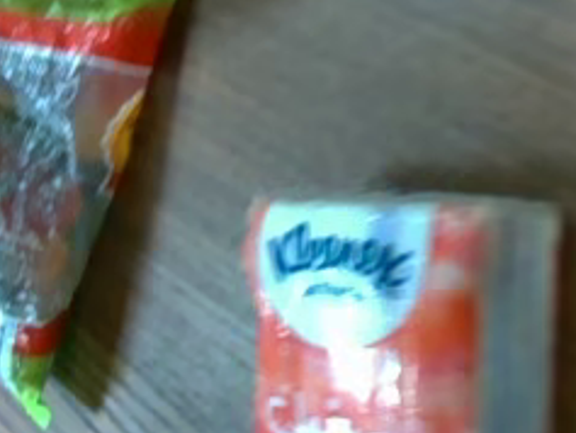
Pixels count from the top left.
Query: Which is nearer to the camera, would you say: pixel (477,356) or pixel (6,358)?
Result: pixel (477,356)
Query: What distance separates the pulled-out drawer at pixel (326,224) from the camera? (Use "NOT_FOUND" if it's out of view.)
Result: NOT_FOUND
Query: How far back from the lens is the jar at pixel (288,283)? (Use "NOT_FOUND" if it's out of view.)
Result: NOT_FOUND
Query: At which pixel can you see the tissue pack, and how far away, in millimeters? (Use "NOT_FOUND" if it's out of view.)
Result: (397,419), 120 mm
